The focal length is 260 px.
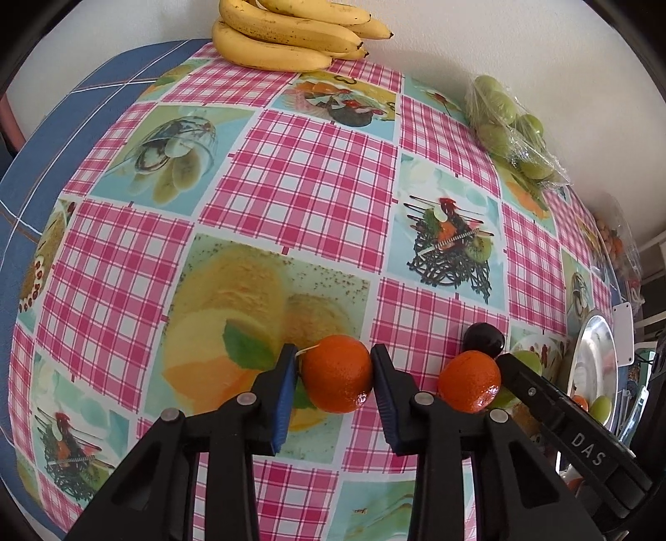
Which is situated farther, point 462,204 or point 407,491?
point 462,204

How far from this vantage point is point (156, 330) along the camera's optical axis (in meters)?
0.122

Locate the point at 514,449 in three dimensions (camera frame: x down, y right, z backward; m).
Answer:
(0.048, 0.053, -0.048)

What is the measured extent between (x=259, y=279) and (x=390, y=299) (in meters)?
0.081

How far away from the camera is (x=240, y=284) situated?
0.141m

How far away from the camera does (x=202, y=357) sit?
0.125m

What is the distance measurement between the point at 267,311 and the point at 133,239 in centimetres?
10.7

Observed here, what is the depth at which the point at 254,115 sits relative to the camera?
177 millimetres

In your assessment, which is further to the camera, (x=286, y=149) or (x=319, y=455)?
(x=286, y=149)

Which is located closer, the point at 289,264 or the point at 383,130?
the point at 289,264

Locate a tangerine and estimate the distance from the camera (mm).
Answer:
(336, 373), 103 mm

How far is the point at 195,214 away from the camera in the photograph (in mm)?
145

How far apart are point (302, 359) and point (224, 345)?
48mm

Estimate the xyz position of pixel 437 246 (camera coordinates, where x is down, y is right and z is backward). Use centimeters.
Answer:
(-3.0, 7.9, -17.9)

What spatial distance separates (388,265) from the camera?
0.165 meters

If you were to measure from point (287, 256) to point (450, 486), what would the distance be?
5.44 inches

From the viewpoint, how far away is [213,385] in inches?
4.78

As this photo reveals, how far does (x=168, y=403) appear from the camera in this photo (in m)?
0.112
